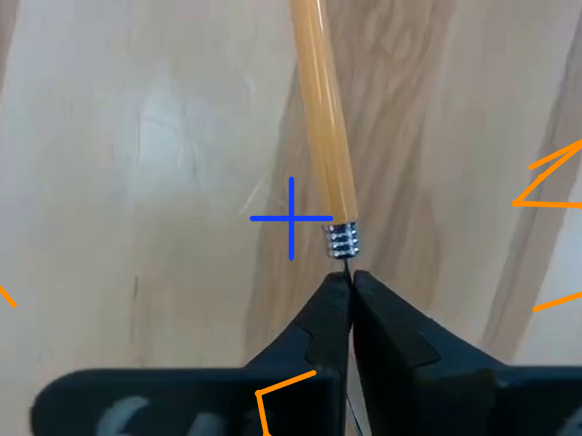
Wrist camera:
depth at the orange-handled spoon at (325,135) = 9.1 centimetres
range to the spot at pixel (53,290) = 13.8 centimetres
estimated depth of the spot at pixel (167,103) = 13.4 centimetres
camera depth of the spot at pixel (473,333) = 14.4 centimetres
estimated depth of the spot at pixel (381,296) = 8.7 centimetres
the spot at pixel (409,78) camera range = 13.6 centimetres
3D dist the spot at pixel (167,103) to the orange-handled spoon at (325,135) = 6.8 centimetres
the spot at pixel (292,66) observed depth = 13.4 centimetres
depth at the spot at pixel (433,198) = 13.9 centimetres
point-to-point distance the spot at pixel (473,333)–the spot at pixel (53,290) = 15.2 centimetres
